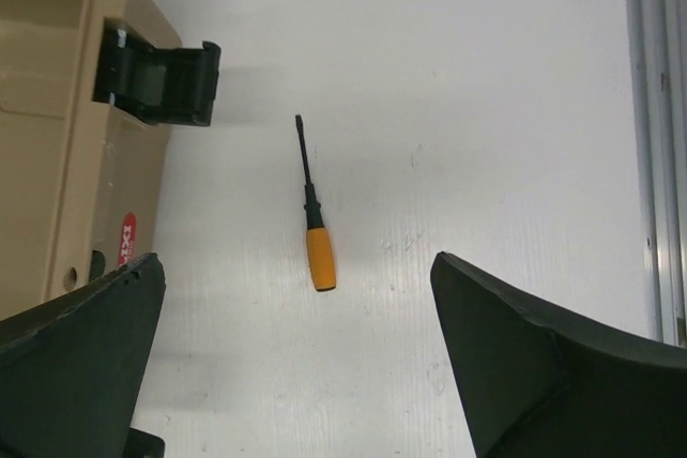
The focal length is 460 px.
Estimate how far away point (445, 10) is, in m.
0.417
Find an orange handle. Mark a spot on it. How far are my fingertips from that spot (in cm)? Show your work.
Where the fingertips would meet: pixel (303, 258), depth ≈ 14.9 cm
Orange handle: pixel (322, 268), depth ≈ 40.0 cm
Ahead = object depth − fingertip depth = 40.0 − 14.9 = 25.1 cm
Right of the fingertips ≈ 1.5 cm
Down from the fingertips ≈ 3.8 cm
Total distance = √(ahead² + right² + down²) = √(25.1² + 1.5² + 3.8²) = 25.4 cm
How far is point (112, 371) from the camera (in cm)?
10.7
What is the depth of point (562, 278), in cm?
40.2
